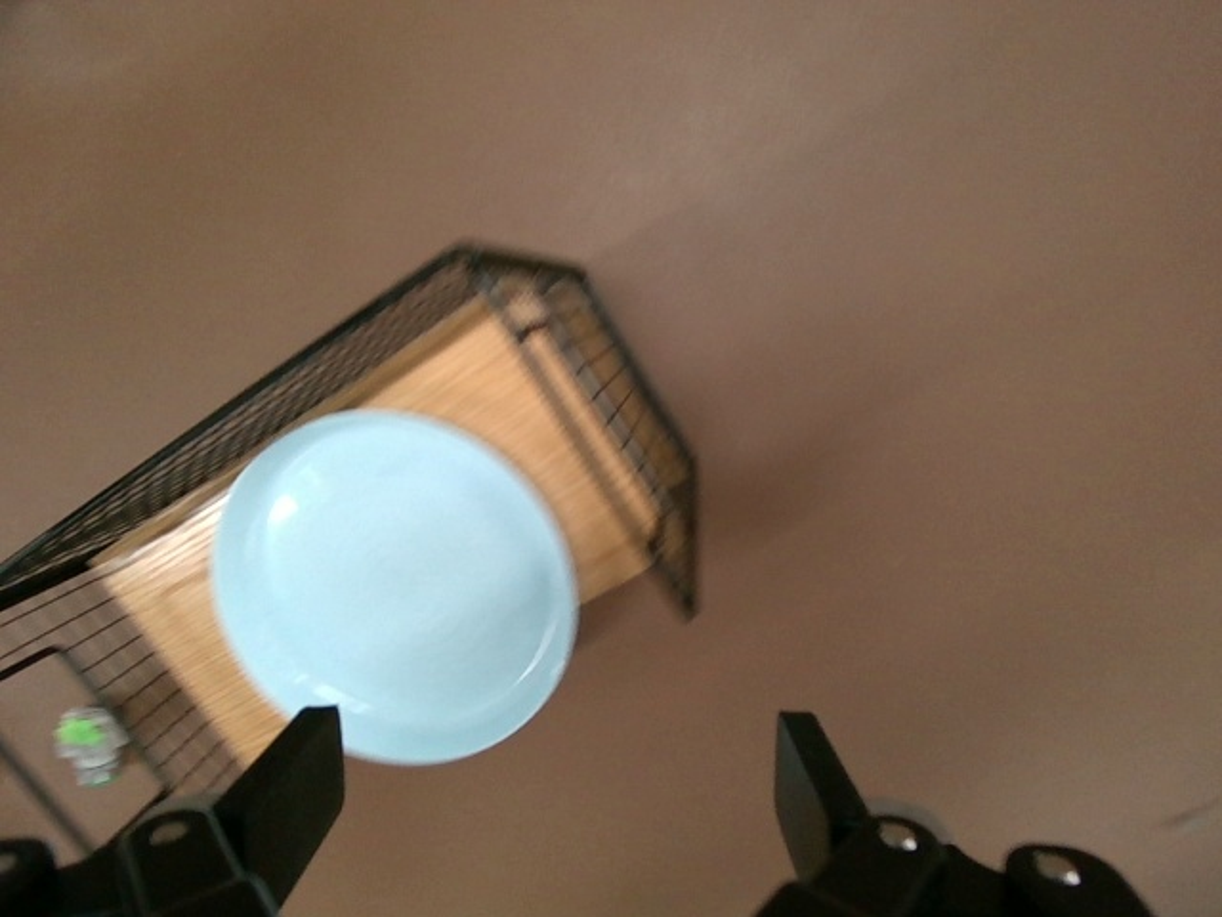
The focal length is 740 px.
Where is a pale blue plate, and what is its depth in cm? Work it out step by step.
Position in the image: (392, 568)
Edge pixels: (232, 489), (558, 680)
Span in pixels = √((558 - 232)² + (680 - 489)²) = 378 px
Real span ≈ 18.3 cm
Distance = focal length × real span / span in pixels = 740 × 18.3 / 378 = 35.8 cm
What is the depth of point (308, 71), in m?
0.476
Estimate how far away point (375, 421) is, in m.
0.349
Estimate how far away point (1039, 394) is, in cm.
47.5
